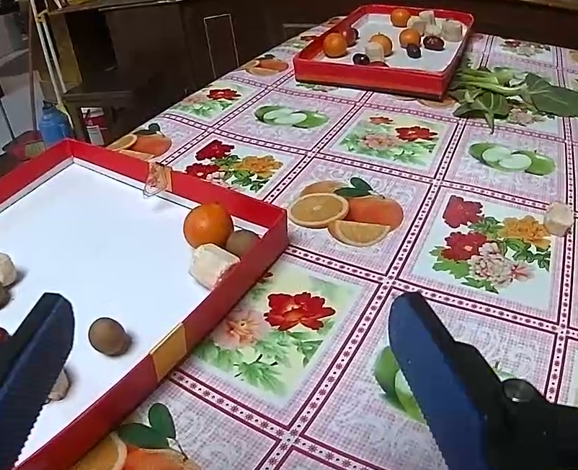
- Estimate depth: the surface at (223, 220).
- The depth is 28.0 cm.
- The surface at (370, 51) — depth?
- Approximately 53.3 cm.
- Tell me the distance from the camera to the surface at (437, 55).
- Maybe 55.1 cm.
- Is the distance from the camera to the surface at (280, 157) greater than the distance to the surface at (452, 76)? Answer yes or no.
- No
